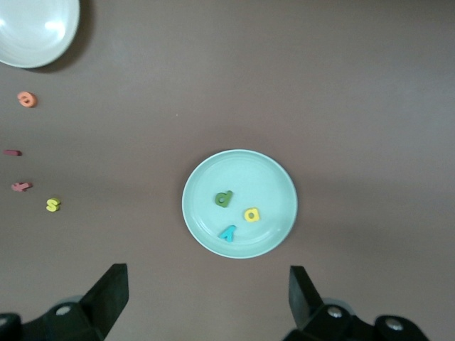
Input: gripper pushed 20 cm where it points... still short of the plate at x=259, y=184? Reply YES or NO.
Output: YES
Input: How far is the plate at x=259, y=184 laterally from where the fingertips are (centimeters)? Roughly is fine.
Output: right 7
